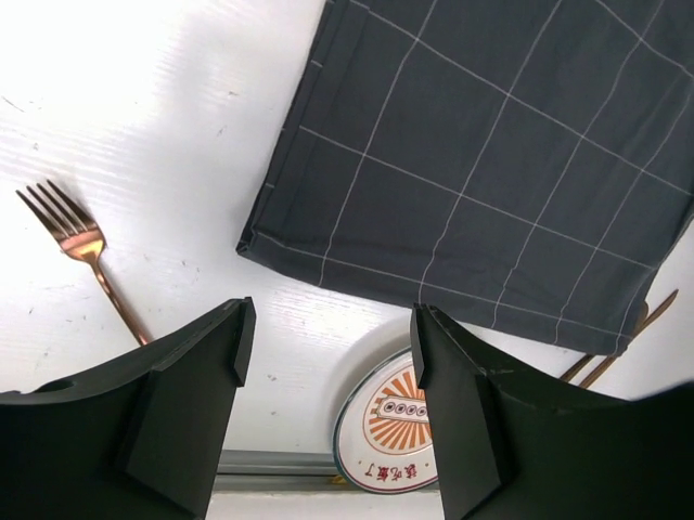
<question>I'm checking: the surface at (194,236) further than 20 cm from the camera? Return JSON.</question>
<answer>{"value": true}</answer>
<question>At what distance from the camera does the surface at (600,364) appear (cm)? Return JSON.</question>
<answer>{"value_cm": 54.0}</answer>
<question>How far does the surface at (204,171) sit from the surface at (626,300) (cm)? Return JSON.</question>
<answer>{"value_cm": 48.4}</answer>
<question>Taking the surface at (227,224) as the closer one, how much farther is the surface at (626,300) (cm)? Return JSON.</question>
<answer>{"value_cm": 18.4}</answer>
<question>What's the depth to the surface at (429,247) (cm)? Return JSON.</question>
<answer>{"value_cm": 37.8}</answer>
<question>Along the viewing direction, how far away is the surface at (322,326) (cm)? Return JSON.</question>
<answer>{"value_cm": 37.4}</answer>
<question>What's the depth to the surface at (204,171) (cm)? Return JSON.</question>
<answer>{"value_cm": 29.2}</answer>
